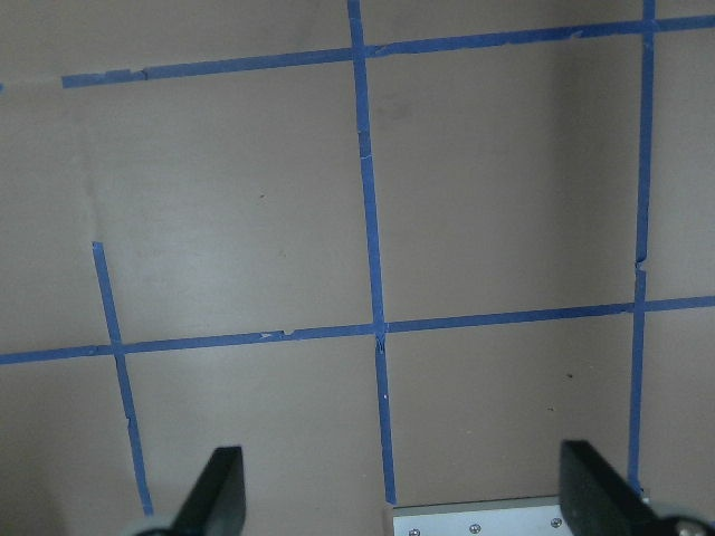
Between the spot at pixel <360, 106> and the spot at pixel <112, 431>, the greater distance from the camera belongs to the spot at pixel <112, 431>.
The camera is separated from the spot at pixel <260, 490> by 51.4 centimeters.
The spot at pixel <388, 480> has a depth from the camera of 51.1 centimeters.
The spot at pixel <372, 139> has a depth from the camera of 43.9 centimeters.
The estimated depth of the spot at pixel <508, 396> from the camera is 49.0 centimeters.
